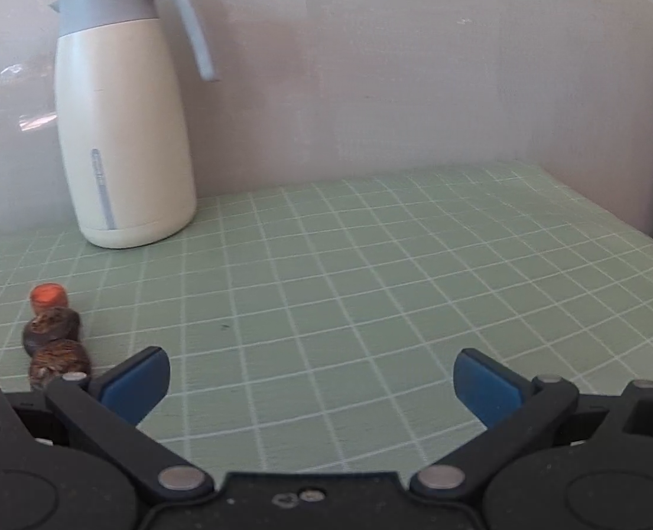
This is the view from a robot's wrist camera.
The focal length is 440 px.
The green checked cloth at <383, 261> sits 0.351 m from the camera.
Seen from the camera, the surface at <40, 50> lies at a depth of 0.375 m.
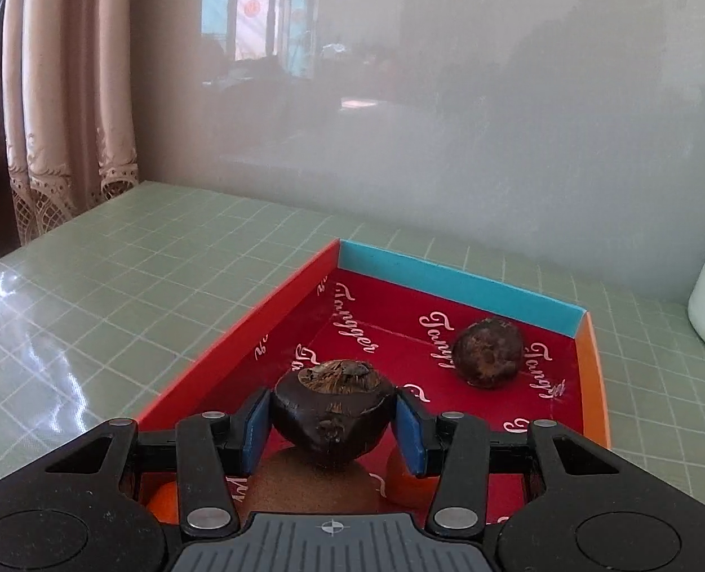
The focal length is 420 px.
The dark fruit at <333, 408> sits 0.122 m from the camera.
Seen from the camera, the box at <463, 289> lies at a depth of 0.249 m.
